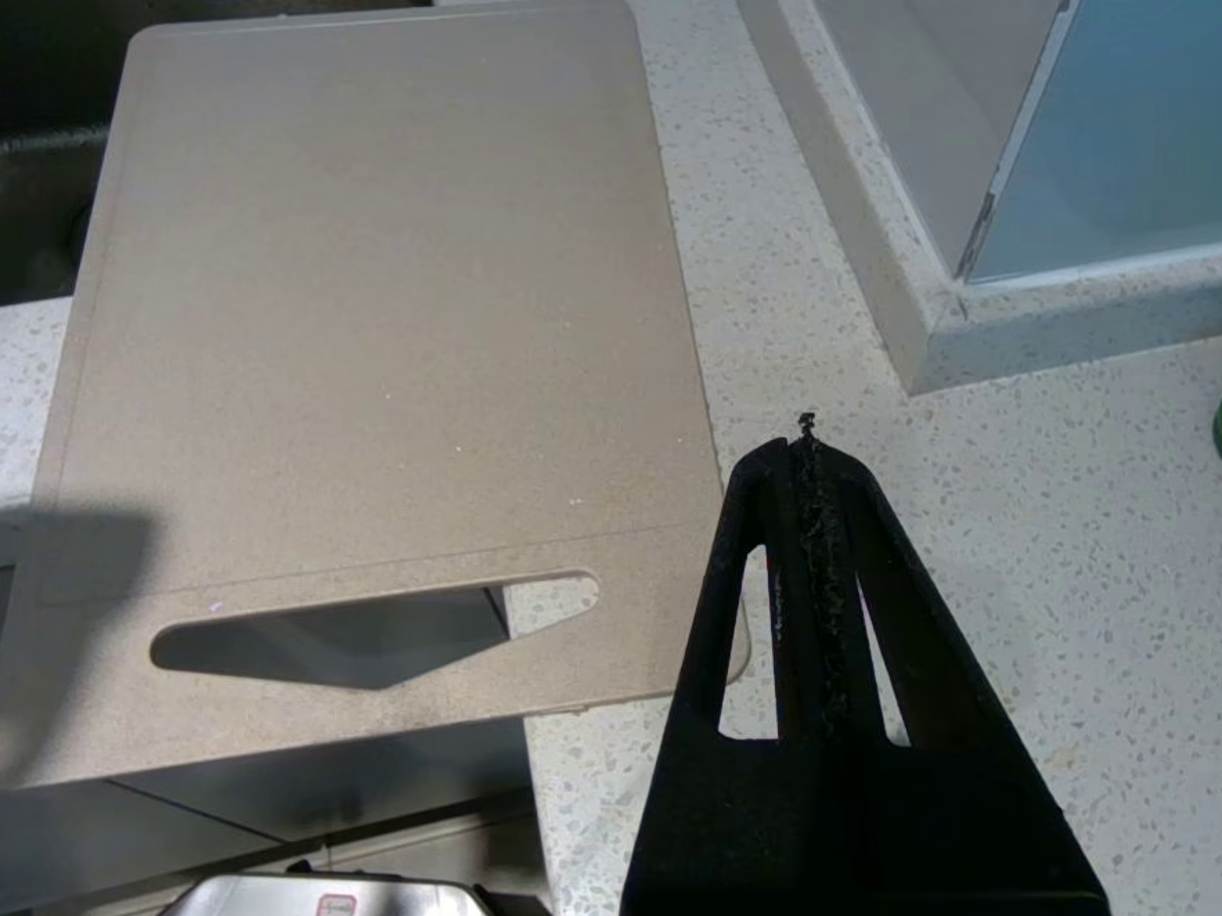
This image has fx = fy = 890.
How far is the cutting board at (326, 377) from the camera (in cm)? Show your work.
Physical span ≈ 25.0 cm
Edges: (50, 412), (690, 332)
Apparent span = √((690 − 50)² + (412 − 332)²) = 645 px
Distance = focal length × physical span / apparent span = 890 × 25.0 / 645 = 34.5 cm
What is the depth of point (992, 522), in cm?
32.4
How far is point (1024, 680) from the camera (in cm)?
29.6
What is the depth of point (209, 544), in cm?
31.6
